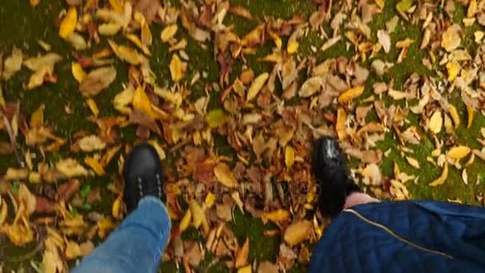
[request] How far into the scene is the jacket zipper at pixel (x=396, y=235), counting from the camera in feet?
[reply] roughly 5.2 ft
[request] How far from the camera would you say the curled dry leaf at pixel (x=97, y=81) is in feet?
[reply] roughly 6.6 ft
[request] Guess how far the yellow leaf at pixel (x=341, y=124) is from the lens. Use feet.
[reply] roughly 7.0 ft
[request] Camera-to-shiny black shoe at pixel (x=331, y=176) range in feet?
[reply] roughly 6.8 ft
